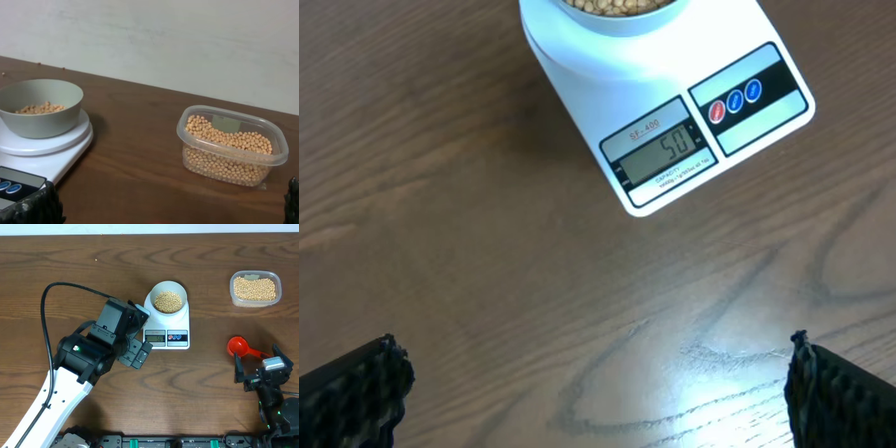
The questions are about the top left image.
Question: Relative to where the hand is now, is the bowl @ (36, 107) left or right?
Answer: Left

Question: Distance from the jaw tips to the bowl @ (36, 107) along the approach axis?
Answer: About 0.265 m

